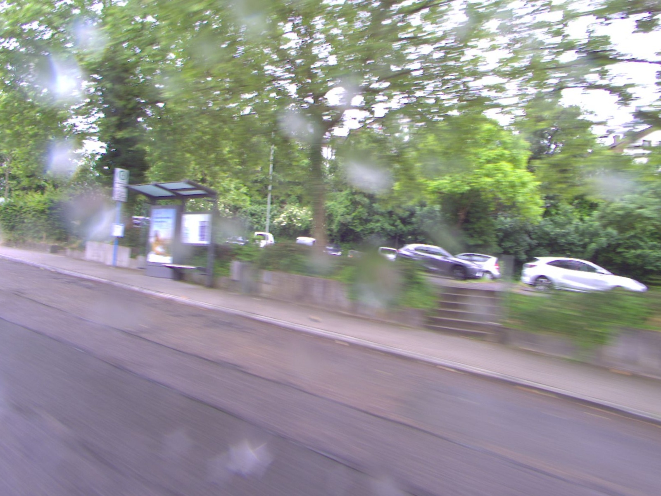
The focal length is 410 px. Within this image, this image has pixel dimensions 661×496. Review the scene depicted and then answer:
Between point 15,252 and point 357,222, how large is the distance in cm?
2649

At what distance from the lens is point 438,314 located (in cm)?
937

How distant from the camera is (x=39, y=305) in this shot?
798 centimetres

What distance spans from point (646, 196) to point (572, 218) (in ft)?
43.0

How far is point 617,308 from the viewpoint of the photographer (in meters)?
7.37

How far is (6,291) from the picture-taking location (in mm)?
9081

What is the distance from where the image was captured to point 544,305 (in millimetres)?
8144

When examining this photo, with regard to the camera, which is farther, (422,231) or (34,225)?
(422,231)

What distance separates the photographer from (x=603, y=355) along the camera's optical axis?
23.5 feet

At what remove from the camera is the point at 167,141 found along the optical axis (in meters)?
18.0

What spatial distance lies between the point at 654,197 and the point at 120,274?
2878 centimetres

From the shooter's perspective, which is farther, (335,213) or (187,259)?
(335,213)

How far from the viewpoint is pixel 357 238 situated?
40.2 m

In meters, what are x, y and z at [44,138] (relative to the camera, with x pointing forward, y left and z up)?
(15.68, 10.78, 3.97)

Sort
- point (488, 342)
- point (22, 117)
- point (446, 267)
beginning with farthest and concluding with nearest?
1. point (446, 267)
2. point (22, 117)
3. point (488, 342)

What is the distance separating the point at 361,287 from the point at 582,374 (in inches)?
194

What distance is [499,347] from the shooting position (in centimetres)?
785

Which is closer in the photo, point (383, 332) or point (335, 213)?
point (383, 332)

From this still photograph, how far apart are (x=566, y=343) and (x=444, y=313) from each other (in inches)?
101

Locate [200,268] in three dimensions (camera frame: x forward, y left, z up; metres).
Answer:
(12.17, 3.84, -0.60)

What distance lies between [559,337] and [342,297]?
4815 millimetres

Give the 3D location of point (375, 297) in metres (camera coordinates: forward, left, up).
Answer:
(9.76, -1.09, -1.16)

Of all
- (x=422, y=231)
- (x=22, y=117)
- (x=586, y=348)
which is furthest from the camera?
(x=422, y=231)
